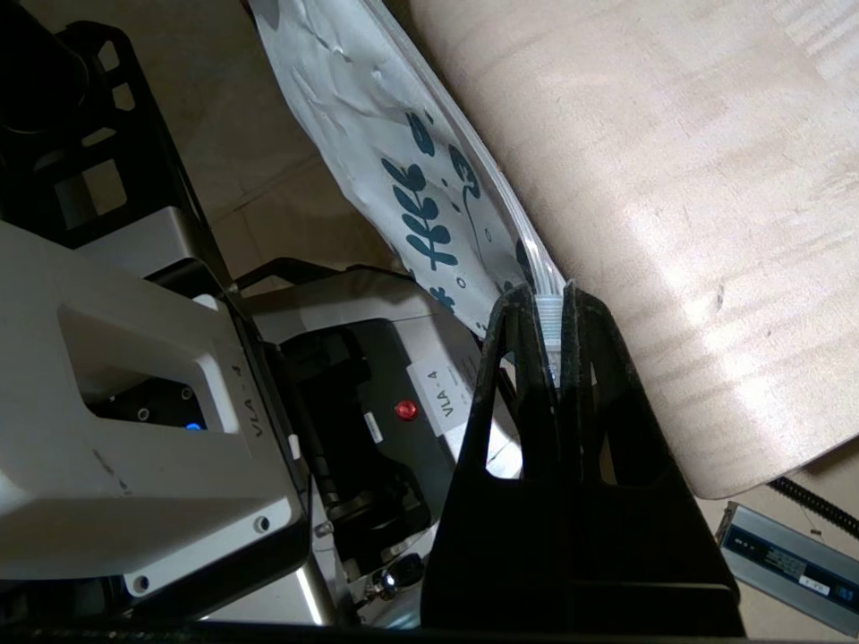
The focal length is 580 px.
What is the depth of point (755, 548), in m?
0.894
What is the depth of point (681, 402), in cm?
22.4
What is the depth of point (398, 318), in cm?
82.9
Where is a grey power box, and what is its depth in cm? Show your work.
Position in the image: (780, 562)
Edge pixels: (778, 599), (808, 537)
Size in the image = sqrt((808 - 778)**2 + (599 - 537)**2) = 69 px
True size ~ 10.5 cm
Distance = focal length * true size / size in the image = 580 * 10.5 / 69 = 88.3 cm
